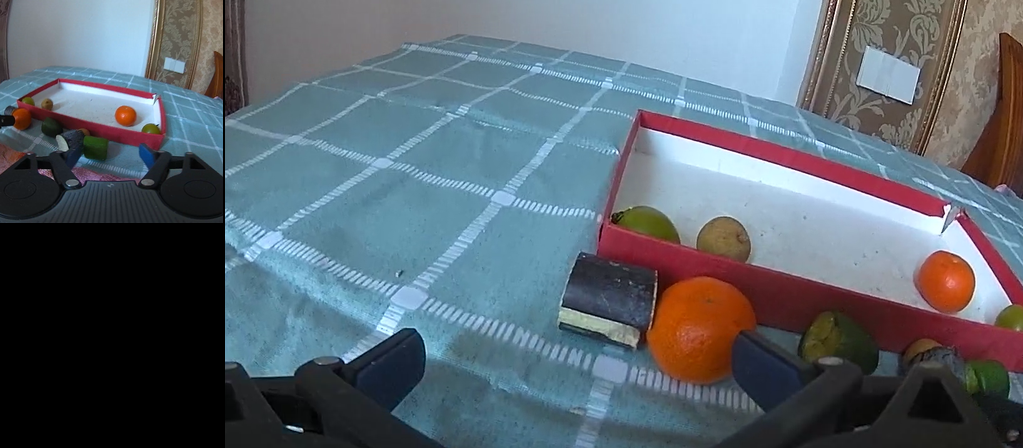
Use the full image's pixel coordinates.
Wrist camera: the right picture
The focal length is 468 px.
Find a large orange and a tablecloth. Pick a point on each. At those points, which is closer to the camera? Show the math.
Large orange: pixel (699, 329), depth ~ 16.0 cm
Tablecloth: pixel (342, 198), depth ~ 24.1 cm
Depths: 16.0 < 24.1
Answer: large orange
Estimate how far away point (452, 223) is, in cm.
24.2
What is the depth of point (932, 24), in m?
0.731
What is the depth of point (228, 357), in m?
0.132
